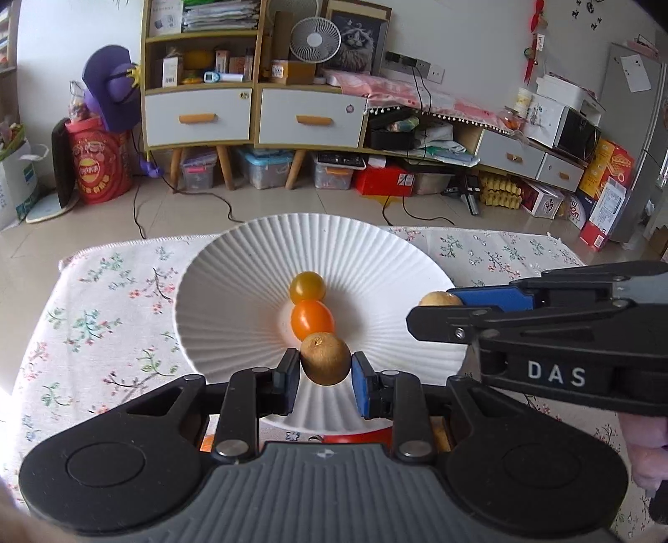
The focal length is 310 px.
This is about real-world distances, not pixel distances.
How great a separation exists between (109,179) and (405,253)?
1.124 m

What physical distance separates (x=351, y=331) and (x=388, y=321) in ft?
0.097

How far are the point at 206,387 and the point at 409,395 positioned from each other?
0.065 m

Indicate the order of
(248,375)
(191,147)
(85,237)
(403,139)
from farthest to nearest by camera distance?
(403,139), (191,147), (85,237), (248,375)

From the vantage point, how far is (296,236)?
27.5 cm

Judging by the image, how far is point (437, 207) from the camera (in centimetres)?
119.1

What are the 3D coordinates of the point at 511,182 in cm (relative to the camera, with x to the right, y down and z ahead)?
(95.9, -53.2, 133.0)

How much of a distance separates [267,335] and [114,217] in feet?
3.187

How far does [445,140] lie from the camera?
1.101m

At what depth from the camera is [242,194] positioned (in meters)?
1.050

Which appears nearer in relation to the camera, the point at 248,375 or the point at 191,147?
the point at 248,375

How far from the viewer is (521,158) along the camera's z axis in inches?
45.96

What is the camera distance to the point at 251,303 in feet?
0.748

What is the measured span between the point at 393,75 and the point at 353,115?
389 mm

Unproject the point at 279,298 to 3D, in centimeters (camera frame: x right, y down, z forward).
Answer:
(-3.5, 1.0, 24.4)

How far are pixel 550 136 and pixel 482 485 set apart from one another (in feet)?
5.662

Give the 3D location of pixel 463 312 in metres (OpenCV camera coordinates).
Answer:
(0.059, 0.011, 0.123)

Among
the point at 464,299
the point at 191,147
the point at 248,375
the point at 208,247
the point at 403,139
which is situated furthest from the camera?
the point at 403,139

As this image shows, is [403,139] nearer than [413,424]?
No

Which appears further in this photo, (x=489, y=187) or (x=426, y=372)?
(x=489, y=187)

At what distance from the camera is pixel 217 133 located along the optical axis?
881 mm

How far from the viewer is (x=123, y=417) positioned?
0.062 metres

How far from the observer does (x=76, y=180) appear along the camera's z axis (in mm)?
869
